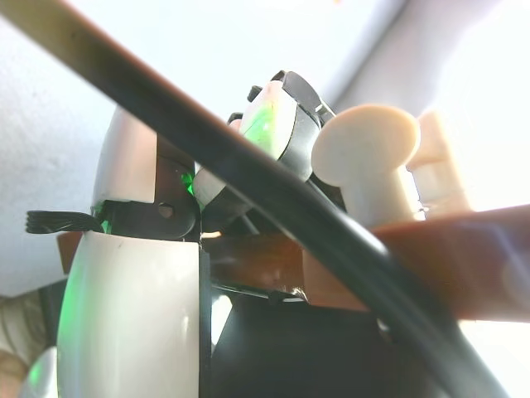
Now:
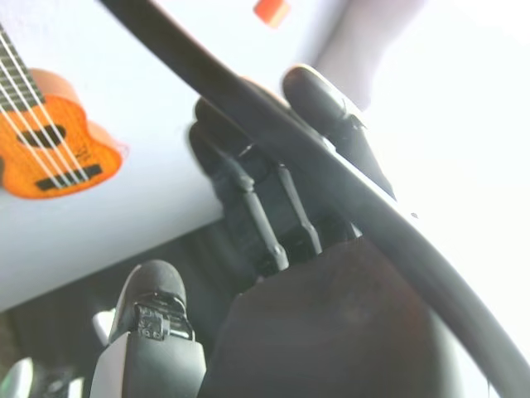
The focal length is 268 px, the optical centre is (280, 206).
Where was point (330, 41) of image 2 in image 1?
[388, 28]
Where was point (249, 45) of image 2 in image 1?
[300, 28]
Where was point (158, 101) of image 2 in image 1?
[196, 88]
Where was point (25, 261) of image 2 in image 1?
[54, 245]
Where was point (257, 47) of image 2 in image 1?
[309, 31]
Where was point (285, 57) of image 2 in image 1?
[337, 44]
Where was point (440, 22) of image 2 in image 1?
out of view
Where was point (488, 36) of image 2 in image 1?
out of view
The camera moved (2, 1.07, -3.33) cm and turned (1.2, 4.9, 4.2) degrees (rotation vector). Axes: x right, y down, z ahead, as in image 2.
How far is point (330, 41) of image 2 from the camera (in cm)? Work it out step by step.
Same point in image 1: (388, 28)
Lens distortion: small
With the camera's turn undone = (388, 28) rotated by (-1.2, -4.9, -4.2) degrees = (349, 34)
Disparity in x = 349 - 330 = 19 px
Pixels from centre = 349 - 280 = 69 px
Depth = (focal length × move right - pixels from centre × move ahead) / disparity = (268 × 2 - 69 × (-3.33)) / 19 = (536 - (-229.77)) / 19 = 765.77 / 19 = 40.3 cm
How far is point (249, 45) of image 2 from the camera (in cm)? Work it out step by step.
Same point in image 1: (300, 28)
Lens distortion: small
With the camera's turn undone = (300, 28) rotated by (-1.2, -4.9, -4.2) degrees = (264, 36)
Disparity in x = 264 - 249 = 15 px
Pixels from centre = 264 - 280 = -16 px
Depth = (focal length × move right - pixels from centre × move ahead) / disparity = (268 × 2 - (-16) × (-3.33)) / 15 = (536 - 53.28) / 15 = 482.72 / 15 = 32.2 cm
